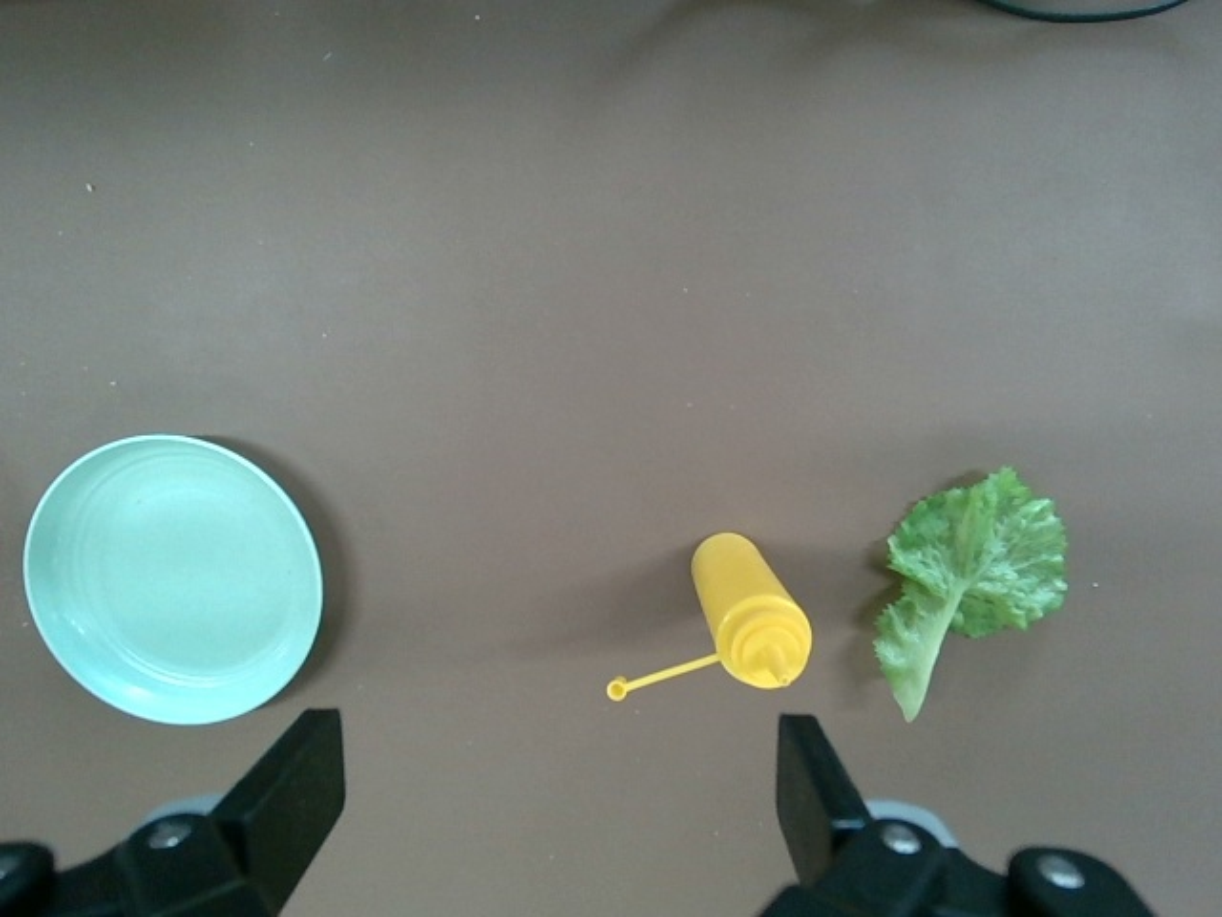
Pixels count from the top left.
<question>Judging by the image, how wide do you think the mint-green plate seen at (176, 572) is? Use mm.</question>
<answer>199 mm</answer>
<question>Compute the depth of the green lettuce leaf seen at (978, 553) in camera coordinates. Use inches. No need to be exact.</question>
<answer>19 in</answer>
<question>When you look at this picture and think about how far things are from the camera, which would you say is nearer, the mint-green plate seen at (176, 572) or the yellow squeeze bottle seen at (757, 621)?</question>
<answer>The yellow squeeze bottle</answer>
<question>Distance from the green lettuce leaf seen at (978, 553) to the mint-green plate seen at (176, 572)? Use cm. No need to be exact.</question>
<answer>54 cm</answer>
